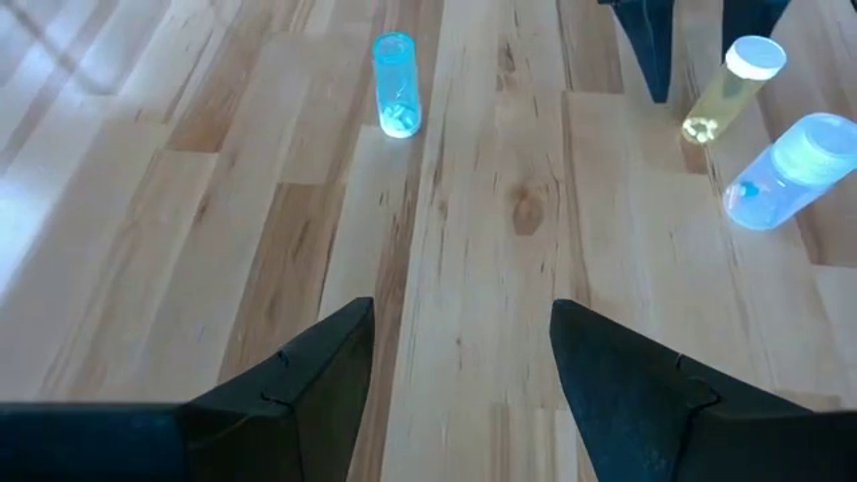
Find the offset of the blue bottle at (810, 158) from the fingertip point, expressed in the gripper frame.
Answer: right: 16.4 centimetres / up: 2.5 centimetres / forward: 10.4 centimetres
gap between jaw tips and the yellow bottle at (757, 58)?
Answer: 22.6 centimetres
